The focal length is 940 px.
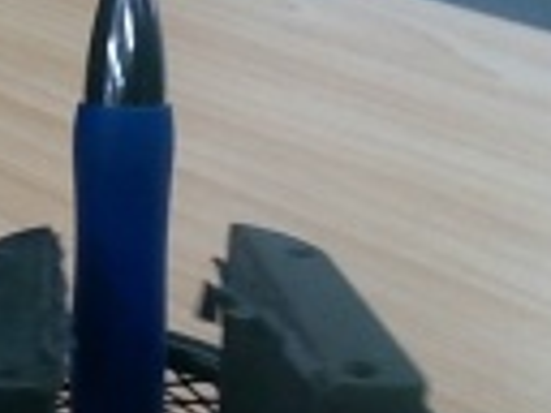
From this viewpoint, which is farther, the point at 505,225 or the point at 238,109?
the point at 238,109

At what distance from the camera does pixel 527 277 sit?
0.29 metres

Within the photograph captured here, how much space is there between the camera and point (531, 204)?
1.055 feet

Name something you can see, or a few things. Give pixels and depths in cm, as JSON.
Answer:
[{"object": "blue pen", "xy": [122, 195], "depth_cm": 10.0}]

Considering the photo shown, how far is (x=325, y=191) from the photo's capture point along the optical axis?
0.31 m

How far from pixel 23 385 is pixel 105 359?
25 mm

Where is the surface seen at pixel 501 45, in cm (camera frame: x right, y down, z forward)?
(8.6, -6.4, 40.5)

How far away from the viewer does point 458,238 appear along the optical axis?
0.997ft

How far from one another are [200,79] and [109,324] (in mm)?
269

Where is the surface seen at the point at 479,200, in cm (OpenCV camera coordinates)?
(6.3, -0.2, 32.1)

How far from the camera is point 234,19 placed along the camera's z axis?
40.0 cm

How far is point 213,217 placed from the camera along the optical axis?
29.6 centimetres

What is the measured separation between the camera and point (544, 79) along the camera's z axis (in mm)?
387

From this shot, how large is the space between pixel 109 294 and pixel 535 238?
23.1 cm

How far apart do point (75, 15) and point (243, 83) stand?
84 mm

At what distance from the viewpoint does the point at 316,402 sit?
0.07 metres
